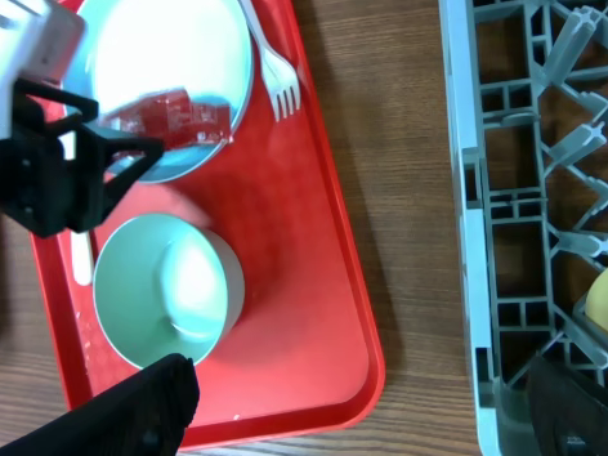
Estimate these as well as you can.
Prompt: Compared with the jaws, is the fork at [281, 81] on the left or the right?
Response: left

Prompt: If we only count the gripper's forward direction, how far is the fork at [281, 81] from the fingertips in inches? A rough figure will do. Leave out the unit.
Response: 10

Prompt: Self-check: in my camera frame, up or down to aim at the fork at [281, 81]?
Response: up

